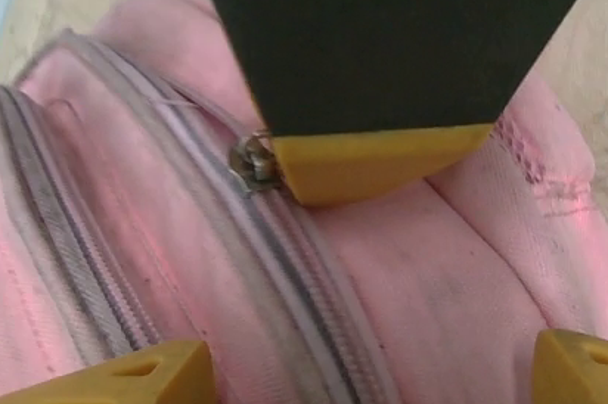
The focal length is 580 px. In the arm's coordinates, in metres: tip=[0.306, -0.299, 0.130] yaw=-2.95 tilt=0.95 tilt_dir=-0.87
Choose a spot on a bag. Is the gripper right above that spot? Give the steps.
Bag: at (78, 229)
Where the gripper would land: (412, 357)
Offset right in the image ≈ -0.056 m
Offset up in the image ≈ 0.023 m
Image right, in the arm's axes = (cos(yaw), sin(yaw)) = (cos(-2.95), sin(-2.95)) = (-0.982, -0.190)
Image up, in the arm's axes = (-sin(yaw), cos(yaw)) = (0.190, -0.982)
Move = offset right × image right + offset up × image up = -0.056 × (-0.982, -0.190) + 0.023 × (0.190, -0.982) = (0.059, -0.012) m
Target = tip + move = (0.306, -0.299) + (0.059, -0.012) = (0.365, -0.311) m
Length of the move = √(0.059² + (-0.012)²) = 0.060 m
Lined up (within 0.02 m)? 0.060 ≥ 0.02, so no
